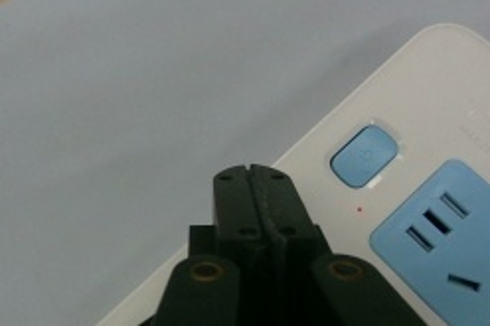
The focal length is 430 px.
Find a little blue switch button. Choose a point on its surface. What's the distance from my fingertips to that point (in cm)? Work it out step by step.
Where the fingertips would meet: pixel (250, 200), depth ≈ 11.4 cm
Little blue switch button: pixel (366, 155), depth ≈ 11.7 cm
Ahead = object depth - fingertip depth = 11.7 - 11.4 = 0.3 cm
Right of the fingertips ≈ 3.2 cm
Down from the fingertips ≈ -1.2 cm
Distance = √(ahead² + right² + down²) = √(0.3² + 3.2² + (-1.2)²) = 3.4 cm
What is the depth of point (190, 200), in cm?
15.1
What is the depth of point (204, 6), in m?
0.172
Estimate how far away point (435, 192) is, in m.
0.112
